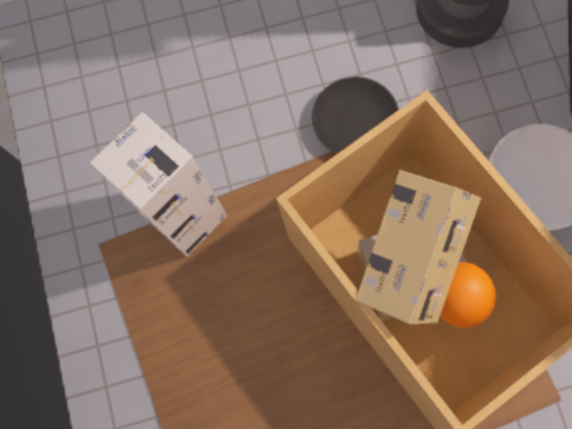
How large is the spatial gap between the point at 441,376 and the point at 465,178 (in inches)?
9.41

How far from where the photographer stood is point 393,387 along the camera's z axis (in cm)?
83.4

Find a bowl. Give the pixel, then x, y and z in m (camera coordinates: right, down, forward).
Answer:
(350, 111), at (0.087, -0.136, 0.934)

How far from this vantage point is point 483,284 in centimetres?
73.6

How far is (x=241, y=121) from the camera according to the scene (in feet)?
3.115

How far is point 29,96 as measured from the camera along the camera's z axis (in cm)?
98.4

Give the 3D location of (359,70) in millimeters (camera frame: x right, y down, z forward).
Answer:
(101, -194, 956)

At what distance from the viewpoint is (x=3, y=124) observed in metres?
1.989

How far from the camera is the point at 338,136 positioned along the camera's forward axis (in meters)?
0.925

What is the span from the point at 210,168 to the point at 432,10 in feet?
1.177

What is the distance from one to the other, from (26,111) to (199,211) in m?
0.320

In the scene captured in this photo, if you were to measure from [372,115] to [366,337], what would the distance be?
0.294 m

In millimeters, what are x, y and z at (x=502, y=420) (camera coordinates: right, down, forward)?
(257, 245, 813)

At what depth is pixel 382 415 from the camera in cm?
82.6

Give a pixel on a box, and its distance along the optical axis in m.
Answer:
(417, 248), 0.666 m

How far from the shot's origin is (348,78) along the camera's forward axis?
929 millimetres
